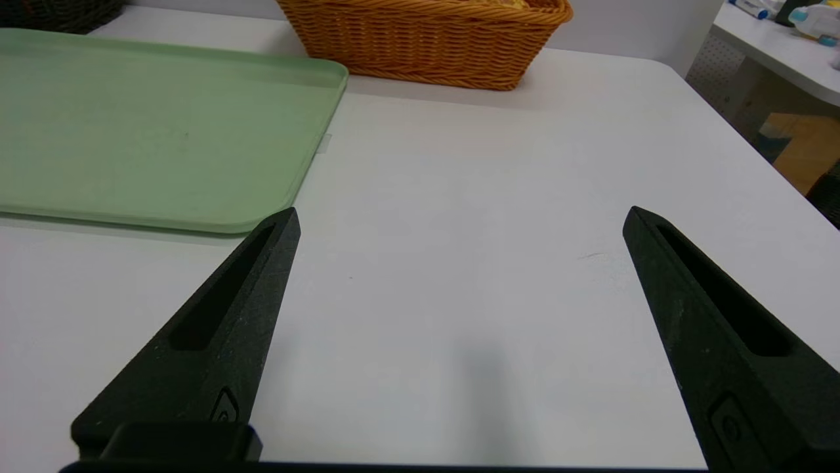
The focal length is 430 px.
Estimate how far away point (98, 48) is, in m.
0.44
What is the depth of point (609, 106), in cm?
45.2
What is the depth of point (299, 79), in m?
0.43
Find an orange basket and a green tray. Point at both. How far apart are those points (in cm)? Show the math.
Orange basket: at (462, 43), depth ≈ 40.9 cm
Green tray: at (161, 135), depth ≈ 33.4 cm
Gap across the image ≈ 26.6 cm
Depth gap = 40.9 − 33.4 = 7.5 cm
Distance = √(gap across the image² + depth gap²) = √(26.6² + 7.5²) = 27.6 cm
